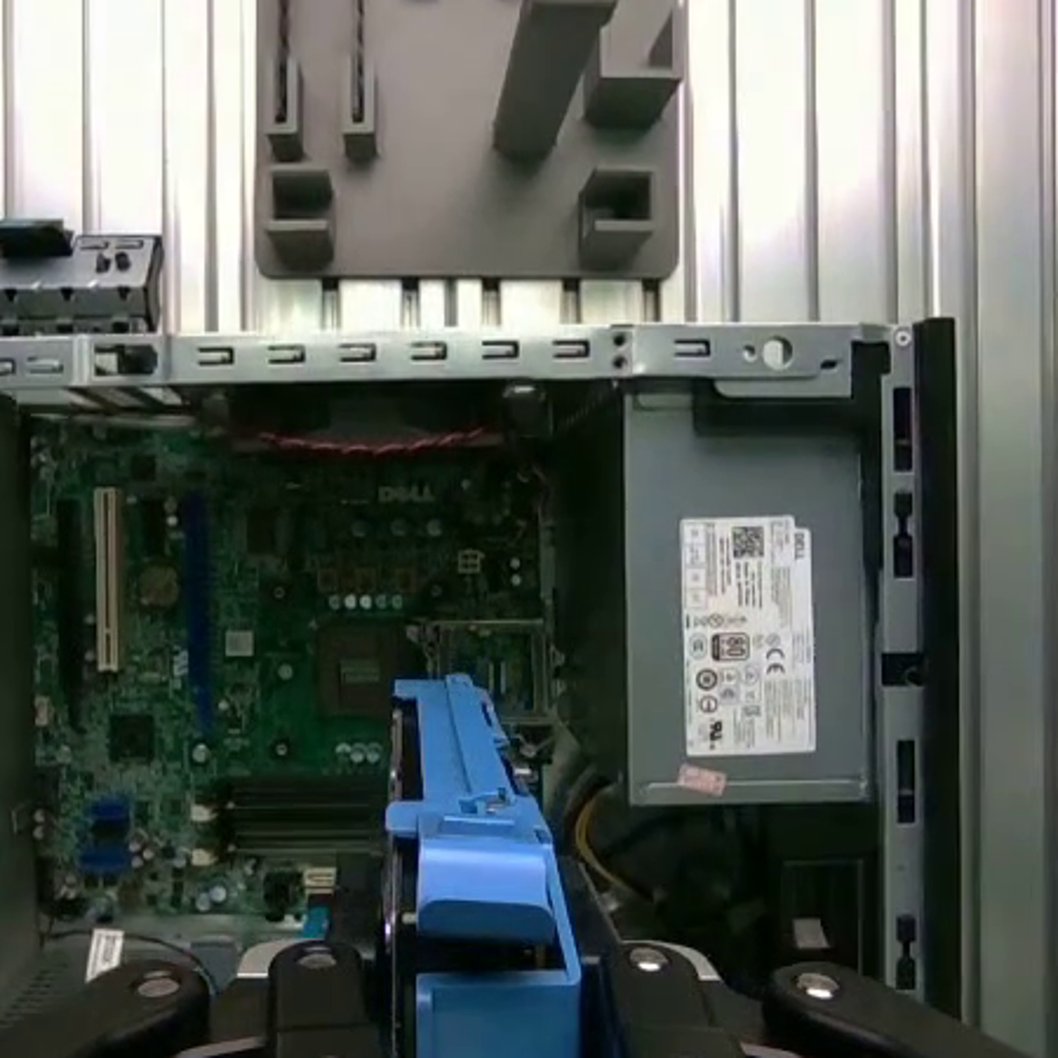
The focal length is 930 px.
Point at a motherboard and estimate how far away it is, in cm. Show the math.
Position in the image: (236, 593)
Edge pixels: (36, 670), (548, 670)
Size in pixels = 548 - 36 = 512 px
True size ≈ 24.4 cm
Distance = focal length · true size / size in pixels = 930 · 24.4 / 512 = 44.3 cm
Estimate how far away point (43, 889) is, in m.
0.445
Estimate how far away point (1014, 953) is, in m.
0.464
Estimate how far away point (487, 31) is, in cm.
45.1
